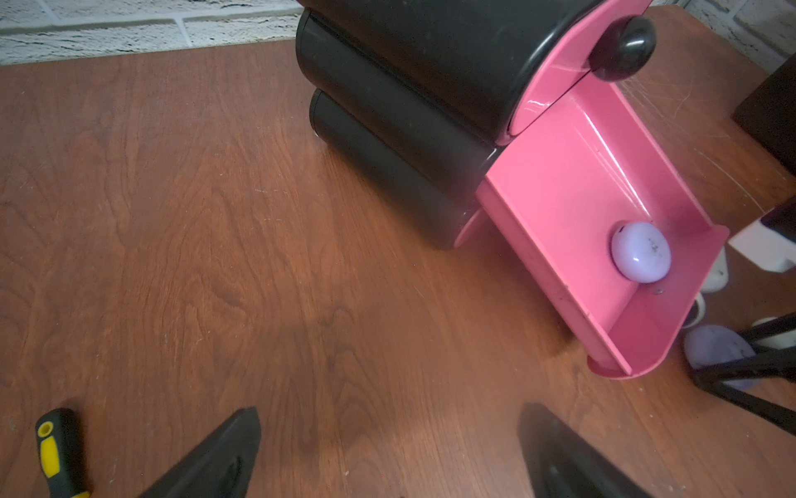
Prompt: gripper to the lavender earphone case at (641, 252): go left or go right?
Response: Right

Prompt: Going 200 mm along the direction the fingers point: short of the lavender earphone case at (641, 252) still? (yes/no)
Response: No

